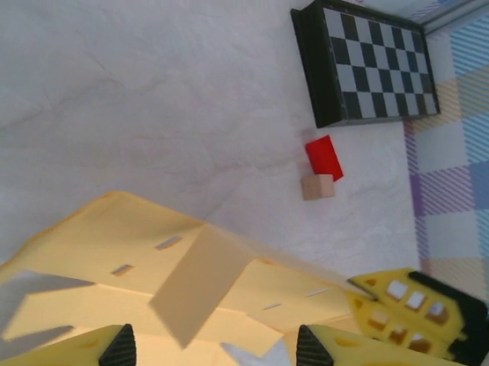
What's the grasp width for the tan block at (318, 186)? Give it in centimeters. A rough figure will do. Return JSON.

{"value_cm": 4}

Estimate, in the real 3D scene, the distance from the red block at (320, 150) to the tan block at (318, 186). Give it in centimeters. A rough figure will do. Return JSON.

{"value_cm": 6}

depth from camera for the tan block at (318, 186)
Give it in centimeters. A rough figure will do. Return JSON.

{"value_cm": 45}

